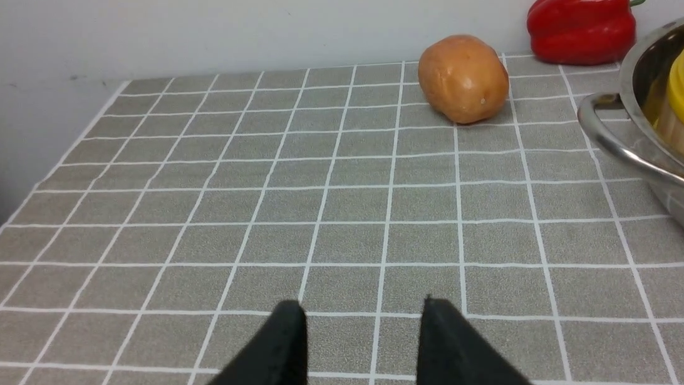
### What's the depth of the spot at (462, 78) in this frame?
32.9cm

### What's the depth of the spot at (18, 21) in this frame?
44.3cm

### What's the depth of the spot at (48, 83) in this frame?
47.8cm

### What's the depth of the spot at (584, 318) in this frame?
24.2cm

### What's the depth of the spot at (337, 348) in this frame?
24.4cm

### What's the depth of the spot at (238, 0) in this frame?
41.8cm

